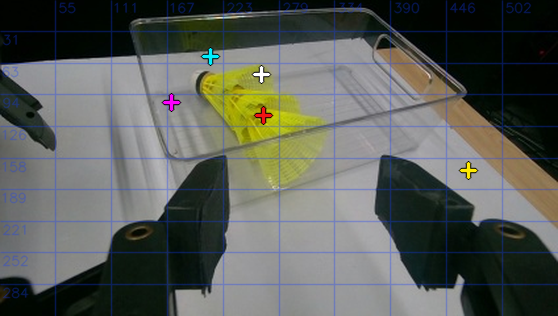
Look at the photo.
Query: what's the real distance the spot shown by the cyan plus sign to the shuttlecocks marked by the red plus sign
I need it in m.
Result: About 0.113 m.
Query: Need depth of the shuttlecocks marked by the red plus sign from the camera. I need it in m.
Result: About 0.228 m.
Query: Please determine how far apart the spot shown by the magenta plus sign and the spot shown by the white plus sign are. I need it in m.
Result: About 0.097 m.
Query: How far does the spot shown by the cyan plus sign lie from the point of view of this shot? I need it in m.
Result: About 0.293 m.
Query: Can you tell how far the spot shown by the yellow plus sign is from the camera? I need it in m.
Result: About 0.302 m.
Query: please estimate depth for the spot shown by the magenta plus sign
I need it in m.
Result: About 0.290 m.
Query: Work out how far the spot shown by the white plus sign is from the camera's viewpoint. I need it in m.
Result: About 0.267 m.
